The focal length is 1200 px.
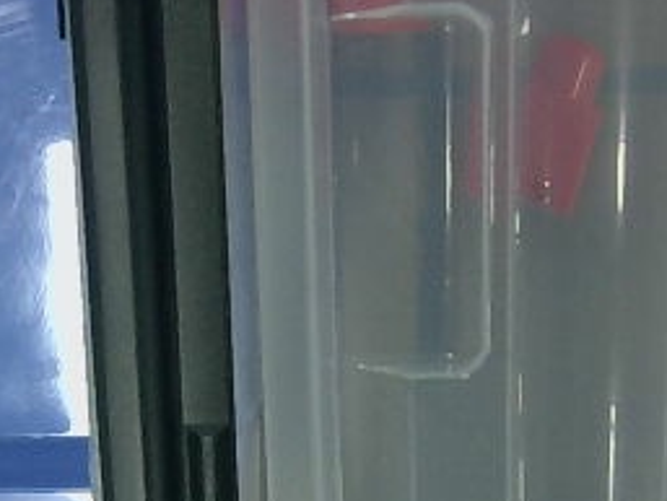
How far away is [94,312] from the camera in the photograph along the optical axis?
27.8 centimetres

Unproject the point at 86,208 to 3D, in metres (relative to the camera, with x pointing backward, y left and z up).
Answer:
(-0.274, 0.056, 0.009)

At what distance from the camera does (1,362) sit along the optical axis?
0.454 m

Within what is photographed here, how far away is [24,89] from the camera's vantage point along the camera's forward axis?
17.30 inches

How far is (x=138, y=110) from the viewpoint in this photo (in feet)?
0.887

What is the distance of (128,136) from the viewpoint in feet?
0.887

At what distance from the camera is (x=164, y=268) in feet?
0.911

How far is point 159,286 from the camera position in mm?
278

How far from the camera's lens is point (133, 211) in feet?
0.896

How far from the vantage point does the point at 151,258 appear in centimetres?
27.6
